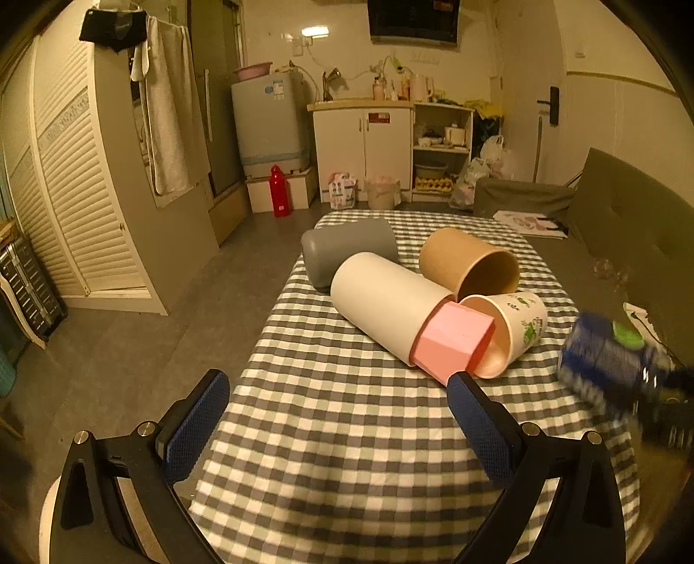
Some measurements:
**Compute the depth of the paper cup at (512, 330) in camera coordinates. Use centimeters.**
16.7 cm.

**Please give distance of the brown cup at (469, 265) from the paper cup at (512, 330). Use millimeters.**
I'd say 70 mm.

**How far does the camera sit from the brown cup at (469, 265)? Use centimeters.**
21.1 cm from the camera.

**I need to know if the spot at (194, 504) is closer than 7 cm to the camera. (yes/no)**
no

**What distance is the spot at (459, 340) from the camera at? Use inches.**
I'd estimate 6.7 in.

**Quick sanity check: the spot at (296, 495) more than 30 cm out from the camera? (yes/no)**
no

